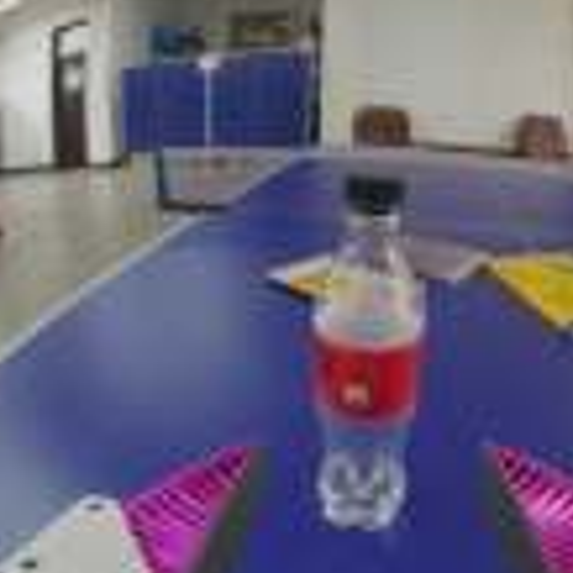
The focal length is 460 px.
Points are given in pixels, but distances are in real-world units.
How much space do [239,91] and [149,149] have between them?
174.4cm

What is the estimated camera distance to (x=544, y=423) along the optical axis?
0.38 m

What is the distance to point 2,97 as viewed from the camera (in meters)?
7.42

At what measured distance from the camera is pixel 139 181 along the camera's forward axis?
6399 mm

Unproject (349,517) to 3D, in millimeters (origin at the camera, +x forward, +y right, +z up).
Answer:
(294, 38, -163)

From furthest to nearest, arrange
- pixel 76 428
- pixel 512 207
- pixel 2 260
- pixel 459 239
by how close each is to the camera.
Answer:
pixel 2 260, pixel 512 207, pixel 459 239, pixel 76 428

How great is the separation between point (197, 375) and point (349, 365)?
301mm

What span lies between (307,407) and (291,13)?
28.818ft

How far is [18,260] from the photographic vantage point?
373.8 centimetres

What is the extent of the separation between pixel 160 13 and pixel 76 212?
4808 millimetres

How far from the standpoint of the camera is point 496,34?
16.453ft

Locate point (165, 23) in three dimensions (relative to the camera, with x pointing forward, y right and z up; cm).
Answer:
(745.0, -251.1, 485.7)

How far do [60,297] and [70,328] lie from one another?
2.77 meters

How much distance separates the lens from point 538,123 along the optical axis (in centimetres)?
502.7

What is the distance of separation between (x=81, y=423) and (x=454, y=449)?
36.1 centimetres

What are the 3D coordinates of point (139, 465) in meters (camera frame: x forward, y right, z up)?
(0.370, -0.136, -0.155)

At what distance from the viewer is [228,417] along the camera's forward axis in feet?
1.42

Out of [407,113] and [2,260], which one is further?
[407,113]

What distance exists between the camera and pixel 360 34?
18.158ft

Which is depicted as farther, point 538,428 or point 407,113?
point 407,113

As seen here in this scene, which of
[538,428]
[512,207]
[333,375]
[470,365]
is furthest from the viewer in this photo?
[512,207]

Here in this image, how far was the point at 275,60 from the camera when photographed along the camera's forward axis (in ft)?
18.59

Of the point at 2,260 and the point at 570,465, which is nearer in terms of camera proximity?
the point at 570,465
